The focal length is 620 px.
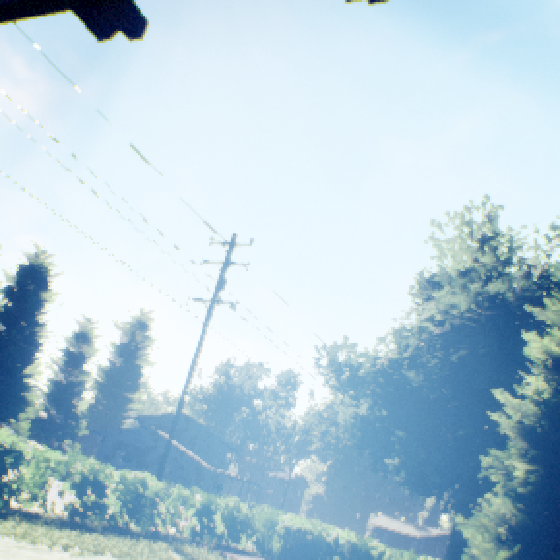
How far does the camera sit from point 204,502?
72.6 feet

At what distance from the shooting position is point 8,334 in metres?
44.3

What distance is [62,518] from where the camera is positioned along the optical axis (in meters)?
16.6

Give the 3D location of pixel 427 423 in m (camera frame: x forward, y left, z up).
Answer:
(33.67, -8.13, -8.15)

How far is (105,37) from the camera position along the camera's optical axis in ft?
6.33

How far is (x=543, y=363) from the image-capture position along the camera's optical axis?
2117cm

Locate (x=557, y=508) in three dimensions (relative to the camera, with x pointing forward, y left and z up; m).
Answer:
(17.83, -8.24, -6.90)

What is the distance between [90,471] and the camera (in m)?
17.0

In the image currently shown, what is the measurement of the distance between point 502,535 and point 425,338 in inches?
641

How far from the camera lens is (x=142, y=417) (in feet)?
243

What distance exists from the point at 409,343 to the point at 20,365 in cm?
2944

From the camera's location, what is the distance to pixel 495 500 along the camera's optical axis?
19.8 meters

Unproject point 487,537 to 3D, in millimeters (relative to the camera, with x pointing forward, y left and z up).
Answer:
(18407, -6426, -8082)

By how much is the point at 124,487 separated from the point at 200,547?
353cm

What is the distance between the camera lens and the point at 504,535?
1958 centimetres

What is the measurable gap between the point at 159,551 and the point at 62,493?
11.5 ft

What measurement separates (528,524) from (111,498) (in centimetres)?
1323
